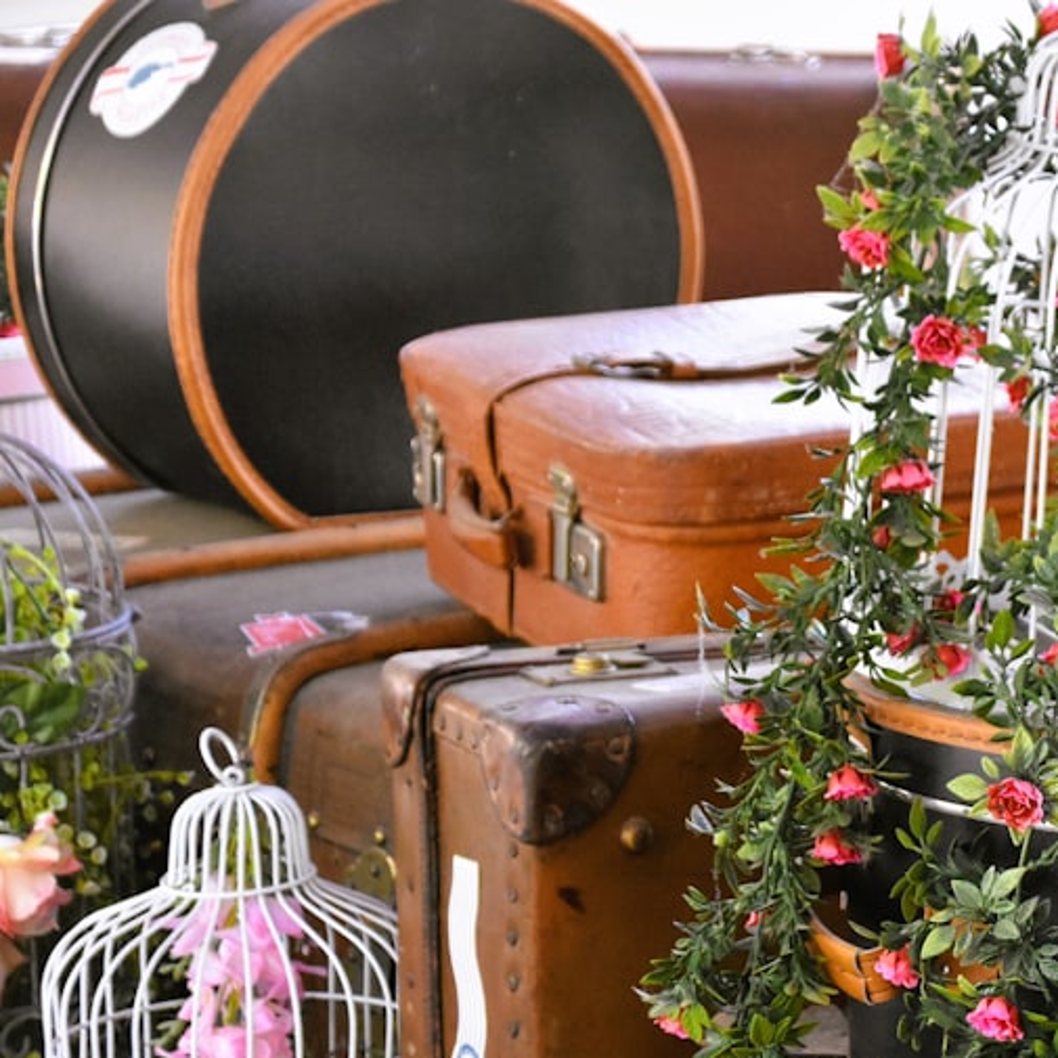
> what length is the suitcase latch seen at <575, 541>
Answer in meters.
0.078m
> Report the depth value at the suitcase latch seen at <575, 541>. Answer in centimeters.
226.4cm
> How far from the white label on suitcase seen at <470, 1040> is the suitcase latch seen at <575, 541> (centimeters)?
34.1cm
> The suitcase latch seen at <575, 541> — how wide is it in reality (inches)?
1.1in
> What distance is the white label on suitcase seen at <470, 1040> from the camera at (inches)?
80.8in
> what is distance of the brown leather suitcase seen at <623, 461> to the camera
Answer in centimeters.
219.5cm
